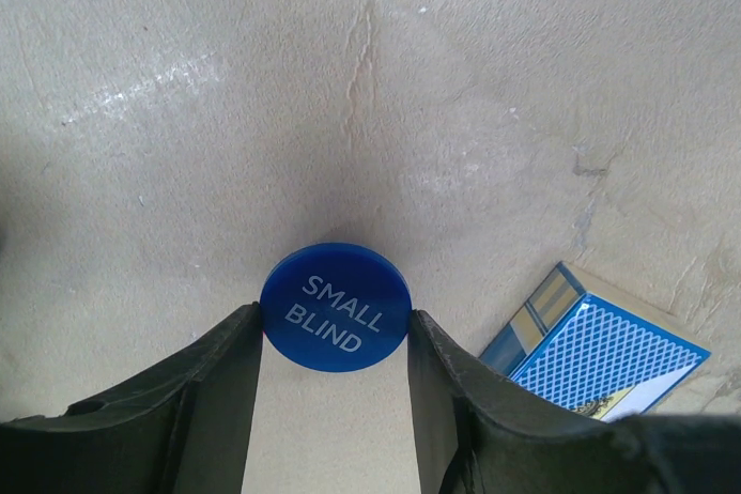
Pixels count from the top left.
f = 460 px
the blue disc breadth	47 millimetres.
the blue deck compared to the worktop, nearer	The worktop.
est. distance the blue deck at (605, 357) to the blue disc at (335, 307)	103 millimetres.
